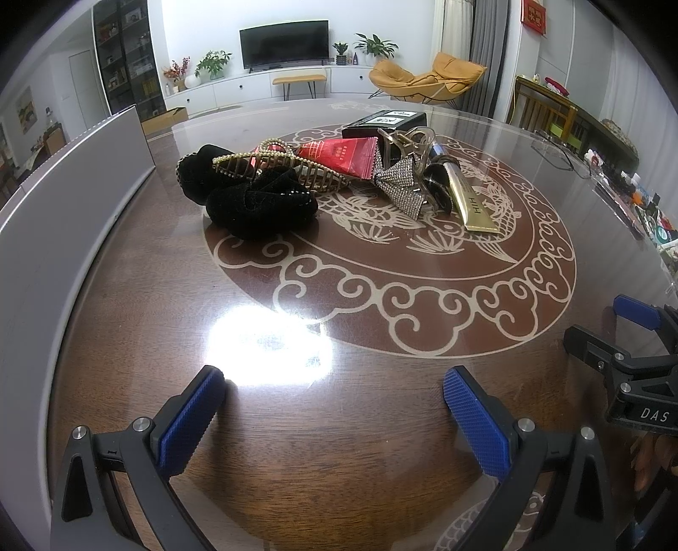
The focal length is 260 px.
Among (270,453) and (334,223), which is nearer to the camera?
(270,453)

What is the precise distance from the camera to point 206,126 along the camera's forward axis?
1.294ft

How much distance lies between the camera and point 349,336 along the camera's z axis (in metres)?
0.139

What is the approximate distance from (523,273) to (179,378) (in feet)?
0.833

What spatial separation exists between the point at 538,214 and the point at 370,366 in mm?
275

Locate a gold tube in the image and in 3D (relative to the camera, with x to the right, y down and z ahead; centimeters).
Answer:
(470, 198), at (12.4, -8.2, 19.6)

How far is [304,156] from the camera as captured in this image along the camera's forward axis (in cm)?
21.3

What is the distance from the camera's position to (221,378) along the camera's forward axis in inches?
4.46

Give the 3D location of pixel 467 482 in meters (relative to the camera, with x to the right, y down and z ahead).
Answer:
(0.066, 0.094, 0.087)

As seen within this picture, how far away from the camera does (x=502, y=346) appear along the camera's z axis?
5.20 inches

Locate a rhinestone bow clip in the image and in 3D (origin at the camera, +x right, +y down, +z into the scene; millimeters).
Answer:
(401, 186), at (56, -84, 191)

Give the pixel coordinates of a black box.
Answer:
(383, 125)

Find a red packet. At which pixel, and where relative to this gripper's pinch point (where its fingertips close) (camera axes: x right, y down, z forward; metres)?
(339, 154), offset (0.007, -0.156, 0.077)

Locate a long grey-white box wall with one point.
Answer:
(55, 211)

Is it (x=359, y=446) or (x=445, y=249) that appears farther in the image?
(x=445, y=249)

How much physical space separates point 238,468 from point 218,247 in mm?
151

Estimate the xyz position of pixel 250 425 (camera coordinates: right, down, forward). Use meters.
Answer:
(-0.039, 0.065, 0.109)

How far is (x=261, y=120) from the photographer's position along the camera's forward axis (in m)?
0.377

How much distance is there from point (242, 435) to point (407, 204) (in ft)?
0.637

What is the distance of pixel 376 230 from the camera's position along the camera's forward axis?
189mm

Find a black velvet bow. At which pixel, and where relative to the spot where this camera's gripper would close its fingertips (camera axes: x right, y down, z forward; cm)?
(254, 198), offset (-5.1, -9.6, 2.9)

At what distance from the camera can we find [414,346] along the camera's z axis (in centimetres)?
13.5

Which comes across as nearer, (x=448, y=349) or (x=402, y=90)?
(x=448, y=349)
